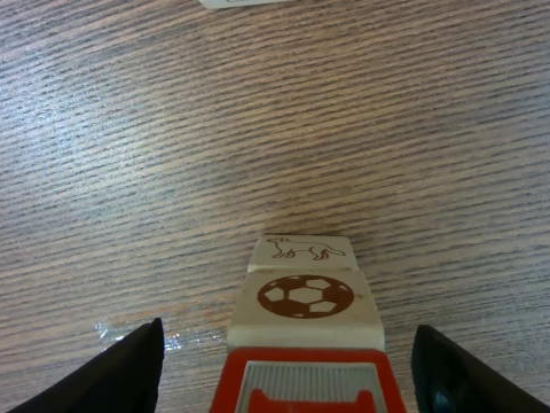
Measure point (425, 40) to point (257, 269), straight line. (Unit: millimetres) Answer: ~85 millimetres.
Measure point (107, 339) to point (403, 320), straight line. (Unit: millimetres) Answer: ~114 millimetres.
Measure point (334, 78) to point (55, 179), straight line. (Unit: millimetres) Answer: ~102 millimetres.
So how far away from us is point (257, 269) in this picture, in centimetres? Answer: ~10 centimetres.
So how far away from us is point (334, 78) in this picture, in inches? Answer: ~5 inches.
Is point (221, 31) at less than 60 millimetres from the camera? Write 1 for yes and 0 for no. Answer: 0
